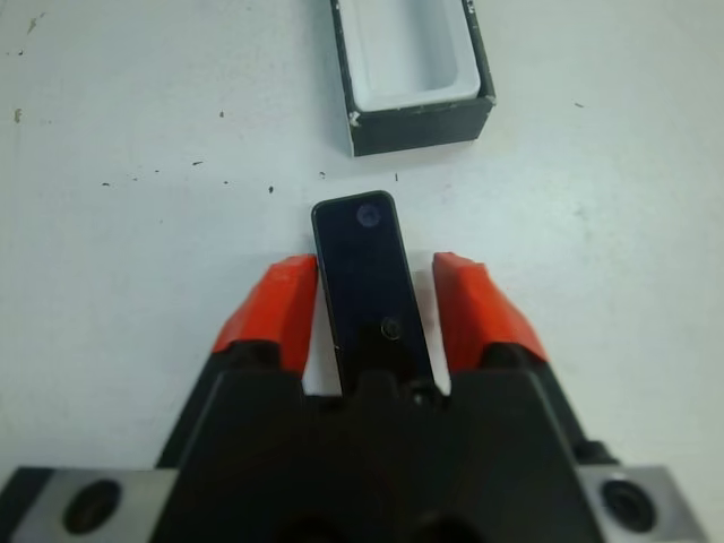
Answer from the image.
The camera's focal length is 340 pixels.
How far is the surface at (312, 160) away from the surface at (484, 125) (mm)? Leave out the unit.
66
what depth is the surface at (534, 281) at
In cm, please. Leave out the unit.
11.8
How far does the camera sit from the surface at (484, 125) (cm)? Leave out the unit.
12.7
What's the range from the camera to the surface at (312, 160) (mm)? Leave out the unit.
126
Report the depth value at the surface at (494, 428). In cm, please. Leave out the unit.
5.2
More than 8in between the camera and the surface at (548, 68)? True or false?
false
